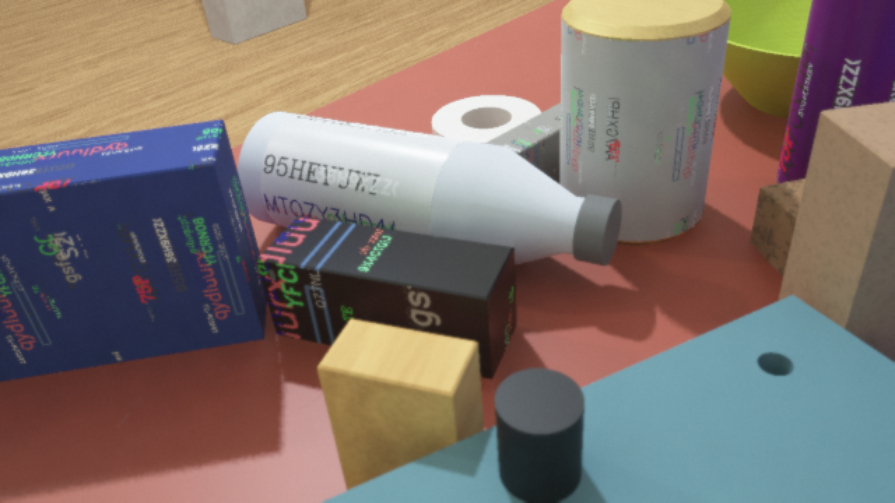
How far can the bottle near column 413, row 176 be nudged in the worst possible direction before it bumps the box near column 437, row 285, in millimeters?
14 millimeters
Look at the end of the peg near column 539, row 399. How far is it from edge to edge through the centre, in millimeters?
24 millimeters
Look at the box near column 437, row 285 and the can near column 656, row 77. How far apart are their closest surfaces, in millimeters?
74 millimeters
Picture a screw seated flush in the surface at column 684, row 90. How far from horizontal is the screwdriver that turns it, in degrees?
0°
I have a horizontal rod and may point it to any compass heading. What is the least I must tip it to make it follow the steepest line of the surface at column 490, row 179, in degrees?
36°
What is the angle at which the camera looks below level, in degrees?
35°
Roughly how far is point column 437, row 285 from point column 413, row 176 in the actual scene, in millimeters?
70 millimeters
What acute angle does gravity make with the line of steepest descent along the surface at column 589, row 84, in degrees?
0°
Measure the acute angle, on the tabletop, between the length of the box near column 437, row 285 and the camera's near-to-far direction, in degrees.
66°
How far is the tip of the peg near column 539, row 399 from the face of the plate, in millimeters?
29 millimeters
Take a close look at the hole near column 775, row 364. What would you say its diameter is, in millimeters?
11 millimeters
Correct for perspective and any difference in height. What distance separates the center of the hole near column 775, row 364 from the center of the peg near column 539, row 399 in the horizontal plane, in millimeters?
87 millimeters
